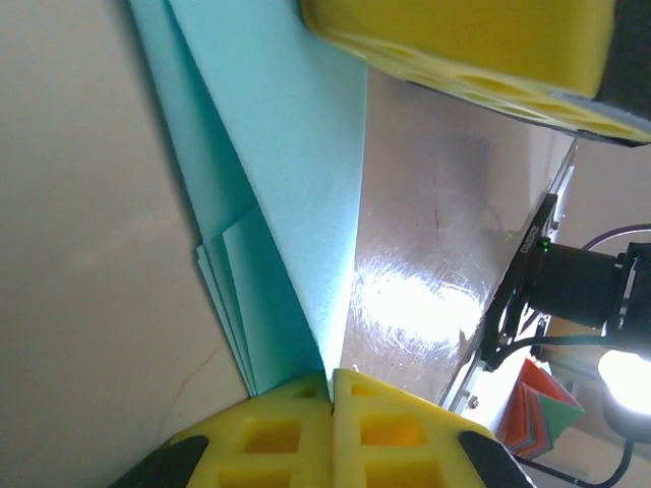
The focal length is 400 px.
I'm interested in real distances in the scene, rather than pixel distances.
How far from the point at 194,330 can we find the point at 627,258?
0.36m

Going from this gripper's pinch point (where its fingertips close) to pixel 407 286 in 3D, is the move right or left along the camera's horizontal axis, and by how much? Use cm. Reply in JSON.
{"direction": "right", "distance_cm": 2.6}

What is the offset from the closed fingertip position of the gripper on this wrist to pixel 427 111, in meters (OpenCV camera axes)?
(0.028, -0.073, 0.022)

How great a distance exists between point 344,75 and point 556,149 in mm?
376

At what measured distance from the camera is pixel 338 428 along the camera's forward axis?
0.213 ft

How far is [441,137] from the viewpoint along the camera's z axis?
129 millimetres

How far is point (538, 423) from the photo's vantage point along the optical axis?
2.157 ft

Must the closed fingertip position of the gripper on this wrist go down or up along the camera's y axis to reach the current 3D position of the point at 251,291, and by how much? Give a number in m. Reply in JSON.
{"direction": "up", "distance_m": 0.027}

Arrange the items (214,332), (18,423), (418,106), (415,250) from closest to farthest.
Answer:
(18,423) → (214,332) → (418,106) → (415,250)

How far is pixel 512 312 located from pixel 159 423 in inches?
12.33

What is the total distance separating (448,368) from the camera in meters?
0.22

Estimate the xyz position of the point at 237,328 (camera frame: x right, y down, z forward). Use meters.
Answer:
(-0.015, 0.015, 0.069)

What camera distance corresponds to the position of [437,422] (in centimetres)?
6.7

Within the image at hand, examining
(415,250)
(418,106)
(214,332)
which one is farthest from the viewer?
(415,250)

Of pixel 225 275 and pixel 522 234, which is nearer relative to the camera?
pixel 225 275

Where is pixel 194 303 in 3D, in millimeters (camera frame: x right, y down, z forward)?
(-20, 9, 62)

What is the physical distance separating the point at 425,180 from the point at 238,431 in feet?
0.30

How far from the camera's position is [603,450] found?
2054 millimetres

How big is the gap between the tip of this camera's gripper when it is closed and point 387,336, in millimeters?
43

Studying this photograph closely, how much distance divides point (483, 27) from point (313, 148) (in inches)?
1.24

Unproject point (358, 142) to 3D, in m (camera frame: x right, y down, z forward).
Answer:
(0.006, -0.020, 0.080)

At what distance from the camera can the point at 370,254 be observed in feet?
0.35

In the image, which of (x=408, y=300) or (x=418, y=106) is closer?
(x=418, y=106)

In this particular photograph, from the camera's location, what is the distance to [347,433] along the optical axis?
64 millimetres

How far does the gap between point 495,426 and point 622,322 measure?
0.34m

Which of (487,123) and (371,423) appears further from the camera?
(487,123)

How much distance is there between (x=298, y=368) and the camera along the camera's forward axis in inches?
3.31
